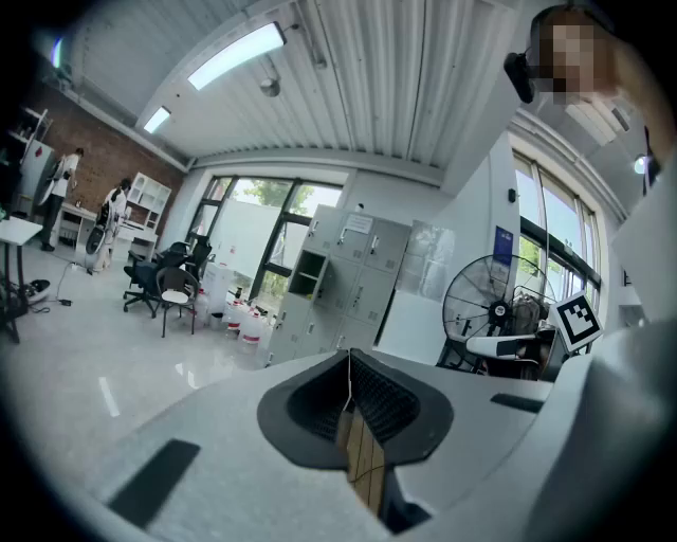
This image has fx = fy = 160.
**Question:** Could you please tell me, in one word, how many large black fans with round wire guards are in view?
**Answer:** One

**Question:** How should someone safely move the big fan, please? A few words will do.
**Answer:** Switch it off and unplug it first.

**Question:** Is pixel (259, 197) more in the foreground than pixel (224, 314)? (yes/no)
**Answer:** no

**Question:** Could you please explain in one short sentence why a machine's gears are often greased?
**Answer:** Grease reduces friction and wear between the gear teeth.

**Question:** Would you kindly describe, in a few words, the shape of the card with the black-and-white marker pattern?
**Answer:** Roughly square and flat

